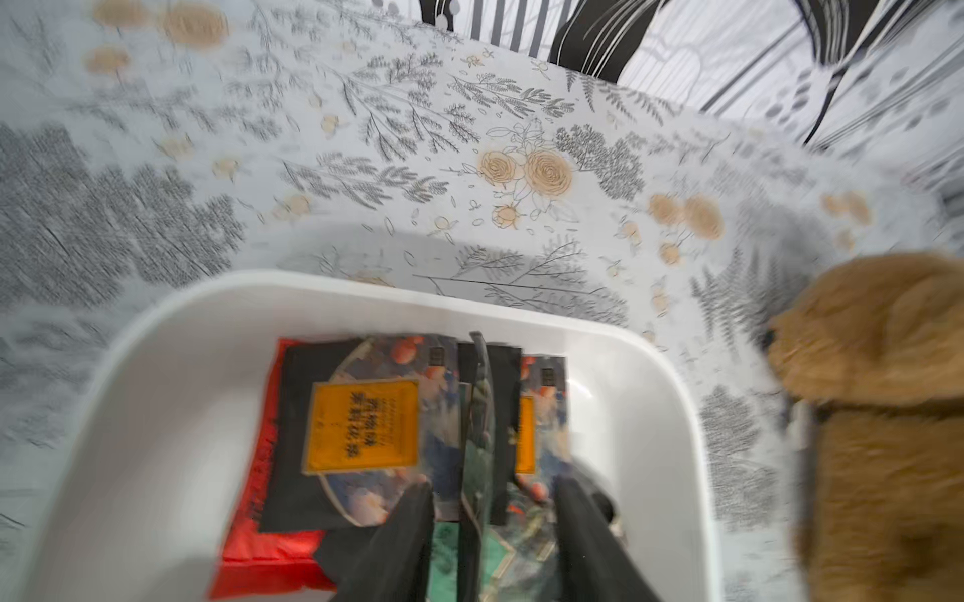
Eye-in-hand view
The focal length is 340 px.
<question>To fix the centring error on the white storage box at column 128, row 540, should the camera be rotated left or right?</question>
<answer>Left.</answer>
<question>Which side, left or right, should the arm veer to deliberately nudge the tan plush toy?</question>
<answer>Right.</answer>
